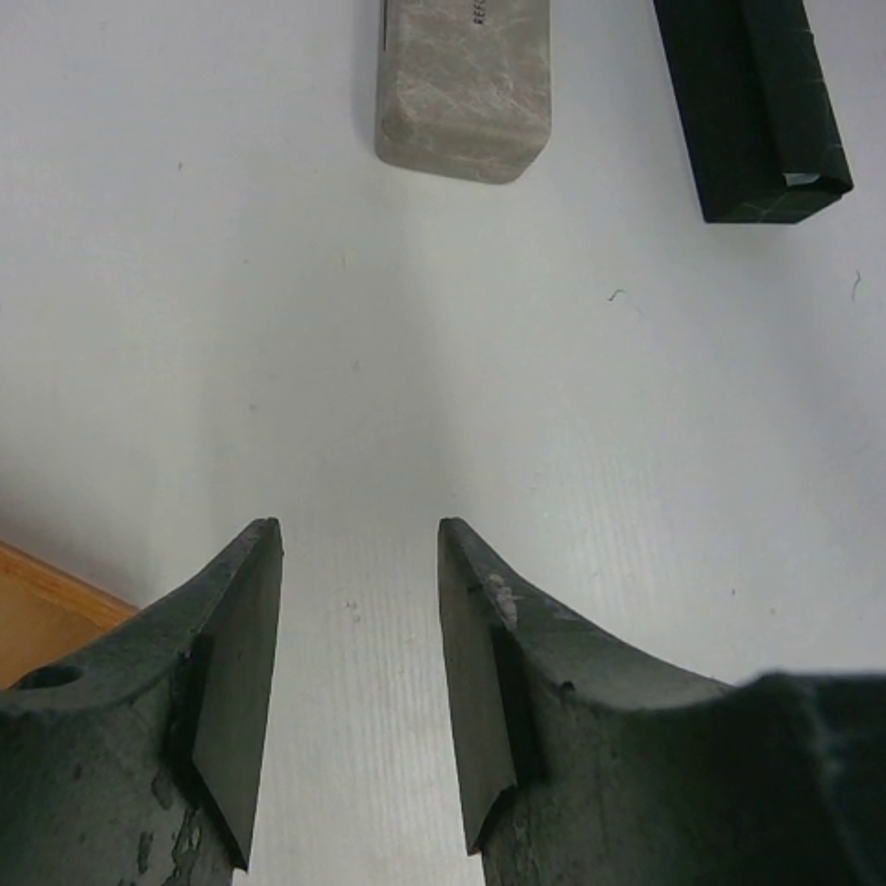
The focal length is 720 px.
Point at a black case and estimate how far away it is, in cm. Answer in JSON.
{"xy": [768, 157], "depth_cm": 30.7}
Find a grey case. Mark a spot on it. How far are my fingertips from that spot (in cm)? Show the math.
Where the fingertips would meet: pixel (355, 534), depth ≈ 14.9 cm
Grey case: pixel (464, 111), depth ≈ 27.7 cm
Ahead = object depth - fingertip depth = 27.7 - 14.9 = 12.8 cm
Right of the fingertips ≈ 4.0 cm
Down from the fingertips ≈ -14.7 cm
Total distance = √(ahead² + right² + down²) = √(12.8² + 4.0² + (-14.7)²) = 19.9 cm
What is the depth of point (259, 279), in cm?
27.8
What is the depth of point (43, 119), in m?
0.27
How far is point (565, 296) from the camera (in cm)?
31.0
